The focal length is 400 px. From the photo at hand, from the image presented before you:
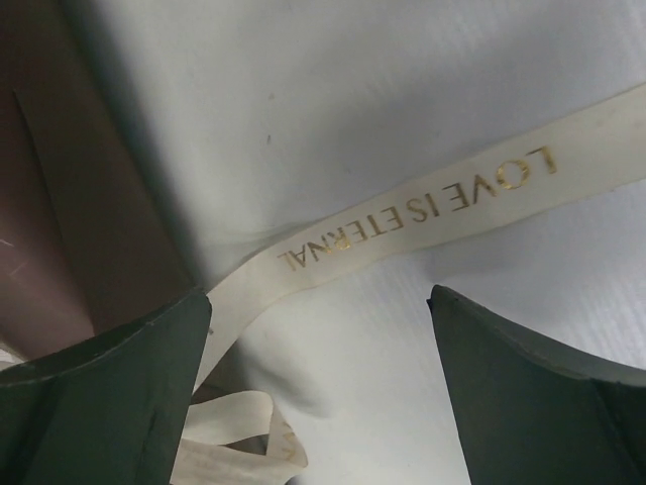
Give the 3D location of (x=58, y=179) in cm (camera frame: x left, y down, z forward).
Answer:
(9.2, -2.4, 13.5)

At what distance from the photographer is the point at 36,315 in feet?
0.486

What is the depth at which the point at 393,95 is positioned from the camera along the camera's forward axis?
12.7 centimetres

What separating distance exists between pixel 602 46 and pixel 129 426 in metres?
0.147

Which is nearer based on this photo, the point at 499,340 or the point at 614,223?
the point at 499,340

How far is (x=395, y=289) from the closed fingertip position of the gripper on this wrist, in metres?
0.034

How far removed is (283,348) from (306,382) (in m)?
0.025

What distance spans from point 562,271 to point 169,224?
180 mm

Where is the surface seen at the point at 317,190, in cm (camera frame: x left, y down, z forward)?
(0.3, -2.3, 15.8)

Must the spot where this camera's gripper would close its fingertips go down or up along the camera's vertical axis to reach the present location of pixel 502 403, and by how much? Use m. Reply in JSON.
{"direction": "down", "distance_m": 0.019}

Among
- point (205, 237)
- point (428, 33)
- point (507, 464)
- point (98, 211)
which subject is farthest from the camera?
point (205, 237)

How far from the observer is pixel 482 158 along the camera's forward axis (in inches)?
4.90

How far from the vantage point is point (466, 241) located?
0.140m

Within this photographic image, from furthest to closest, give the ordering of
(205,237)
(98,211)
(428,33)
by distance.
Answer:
(205,237), (98,211), (428,33)

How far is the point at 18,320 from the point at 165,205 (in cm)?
8.0

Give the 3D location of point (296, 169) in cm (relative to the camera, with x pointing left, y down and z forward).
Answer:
(1.1, -3.1, 15.7)

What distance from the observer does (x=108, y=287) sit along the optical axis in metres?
0.150

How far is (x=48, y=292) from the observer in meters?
0.142

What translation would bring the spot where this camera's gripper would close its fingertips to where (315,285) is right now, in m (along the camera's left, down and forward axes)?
(0.003, 0.000, 0.033)

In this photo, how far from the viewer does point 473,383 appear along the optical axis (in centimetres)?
10.8

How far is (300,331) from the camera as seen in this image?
0.668ft

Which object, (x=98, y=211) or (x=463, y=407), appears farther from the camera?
(x=98, y=211)

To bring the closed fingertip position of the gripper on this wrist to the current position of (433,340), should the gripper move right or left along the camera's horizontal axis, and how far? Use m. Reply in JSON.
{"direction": "right", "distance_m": 0.048}

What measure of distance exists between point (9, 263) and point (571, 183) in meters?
0.187

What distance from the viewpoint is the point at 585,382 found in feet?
0.205

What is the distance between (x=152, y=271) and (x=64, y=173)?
5.1 centimetres
